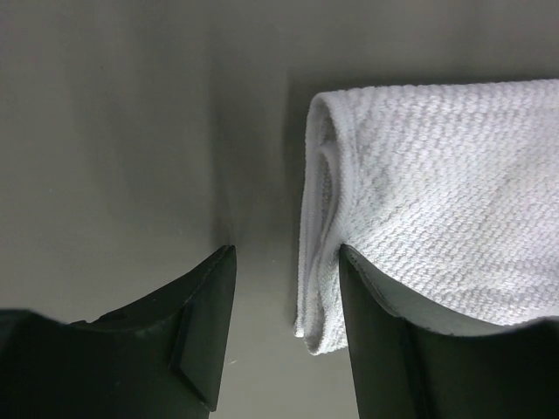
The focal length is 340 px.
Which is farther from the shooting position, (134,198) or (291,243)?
(291,243)

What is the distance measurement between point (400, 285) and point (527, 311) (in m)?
0.13

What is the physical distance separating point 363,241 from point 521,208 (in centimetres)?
7.9

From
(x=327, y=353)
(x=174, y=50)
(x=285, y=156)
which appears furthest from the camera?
(x=327, y=353)

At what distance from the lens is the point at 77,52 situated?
4.26 inches

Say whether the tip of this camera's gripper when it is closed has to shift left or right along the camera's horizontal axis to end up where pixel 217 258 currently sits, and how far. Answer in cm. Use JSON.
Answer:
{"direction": "left", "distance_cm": 2.5}

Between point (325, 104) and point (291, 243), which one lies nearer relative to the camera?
point (325, 104)

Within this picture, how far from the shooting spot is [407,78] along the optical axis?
137 millimetres

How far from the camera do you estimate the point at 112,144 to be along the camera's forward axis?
0.403 ft

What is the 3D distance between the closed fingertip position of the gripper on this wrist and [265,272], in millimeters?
20

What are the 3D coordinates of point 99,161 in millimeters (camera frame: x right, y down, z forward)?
(-68, -18, 124)

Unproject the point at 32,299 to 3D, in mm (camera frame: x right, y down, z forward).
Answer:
(-106, 38, 142)

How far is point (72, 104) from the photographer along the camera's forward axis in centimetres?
11.4

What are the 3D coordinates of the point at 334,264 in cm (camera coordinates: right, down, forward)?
(2.2, 2.4, 15.1)

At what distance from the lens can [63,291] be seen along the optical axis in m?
0.14

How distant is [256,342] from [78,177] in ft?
0.39

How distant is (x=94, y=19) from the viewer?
106mm

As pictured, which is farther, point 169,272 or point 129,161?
point 169,272

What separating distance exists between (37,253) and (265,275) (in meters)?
0.09

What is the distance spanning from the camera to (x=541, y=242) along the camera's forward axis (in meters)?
0.17

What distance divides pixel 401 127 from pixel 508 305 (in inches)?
4.75

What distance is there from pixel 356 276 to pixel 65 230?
0.11 m

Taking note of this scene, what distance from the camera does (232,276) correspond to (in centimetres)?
13.9

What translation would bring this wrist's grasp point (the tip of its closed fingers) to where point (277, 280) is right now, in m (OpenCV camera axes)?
(-0.004, 0.015, 0.017)

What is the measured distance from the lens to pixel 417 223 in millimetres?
152

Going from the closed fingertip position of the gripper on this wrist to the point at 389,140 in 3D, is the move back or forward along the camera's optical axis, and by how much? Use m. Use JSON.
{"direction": "back", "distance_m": 0.019}

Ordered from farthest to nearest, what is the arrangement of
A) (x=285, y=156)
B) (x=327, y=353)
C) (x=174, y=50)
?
1. (x=327, y=353)
2. (x=285, y=156)
3. (x=174, y=50)
